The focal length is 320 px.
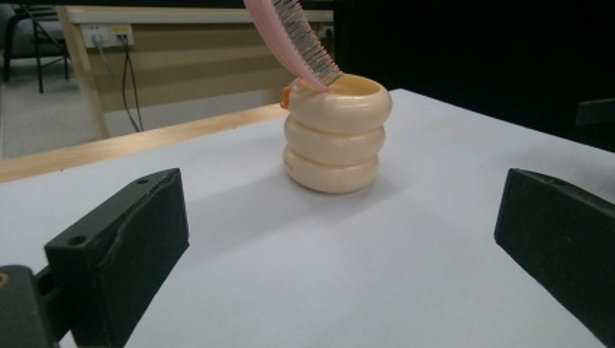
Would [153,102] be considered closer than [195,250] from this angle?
No

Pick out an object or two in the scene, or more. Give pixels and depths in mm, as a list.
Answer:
- cup (334, 135): 283 mm

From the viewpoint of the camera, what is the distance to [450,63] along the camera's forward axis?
3.377ft

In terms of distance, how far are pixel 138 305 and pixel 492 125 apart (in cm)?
56.5

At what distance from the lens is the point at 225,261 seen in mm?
234

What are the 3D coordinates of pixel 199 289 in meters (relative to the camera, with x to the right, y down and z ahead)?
(-0.073, 0.078, 0.211)

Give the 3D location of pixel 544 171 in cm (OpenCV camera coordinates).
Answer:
(29.2, -0.2, 38.4)

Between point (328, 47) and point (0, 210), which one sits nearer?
point (0, 210)

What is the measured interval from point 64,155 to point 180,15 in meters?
1.201

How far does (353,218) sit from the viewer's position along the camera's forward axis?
28.8cm

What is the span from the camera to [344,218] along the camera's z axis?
0.941 ft

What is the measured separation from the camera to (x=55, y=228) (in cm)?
25.2

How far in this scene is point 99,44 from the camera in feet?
4.094

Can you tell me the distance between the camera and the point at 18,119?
2065 mm

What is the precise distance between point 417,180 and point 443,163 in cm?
6.4

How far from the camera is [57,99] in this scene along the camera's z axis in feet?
7.915

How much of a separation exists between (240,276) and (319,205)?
0.352 ft

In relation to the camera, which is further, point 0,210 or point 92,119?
point 92,119
